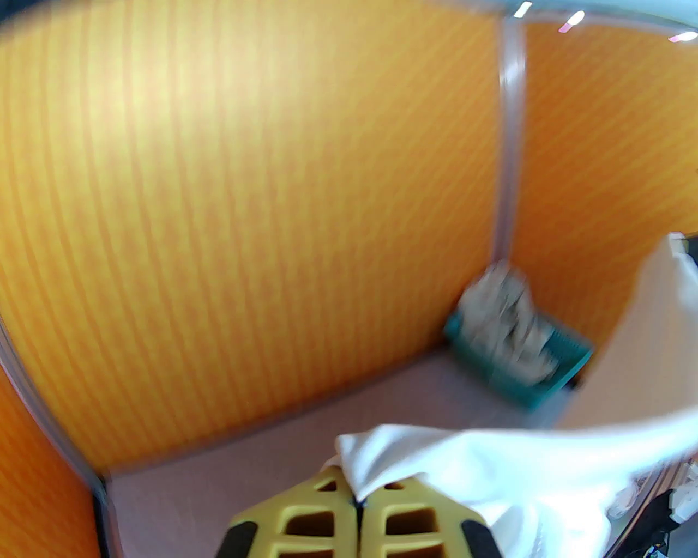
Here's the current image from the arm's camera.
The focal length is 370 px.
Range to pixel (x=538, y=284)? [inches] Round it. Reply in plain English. The depth of pixel (x=538, y=284) is 36 inches.
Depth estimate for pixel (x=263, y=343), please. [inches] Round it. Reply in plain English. The distance between the lens and pixel (x=263, y=343) is 29 inches.
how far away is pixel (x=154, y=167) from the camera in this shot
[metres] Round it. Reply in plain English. Pixel (x=154, y=167) sits 0.48 metres from the camera.
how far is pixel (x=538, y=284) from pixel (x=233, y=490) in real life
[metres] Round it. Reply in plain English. A string stretched from pixel (x=233, y=490) to pixel (x=538, y=284) would measure 0.90 metres.
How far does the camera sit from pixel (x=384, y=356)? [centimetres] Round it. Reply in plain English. Seen from the camera, pixel (x=384, y=356) lies at a depth of 94 centimetres.
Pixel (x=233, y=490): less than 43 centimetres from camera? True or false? false
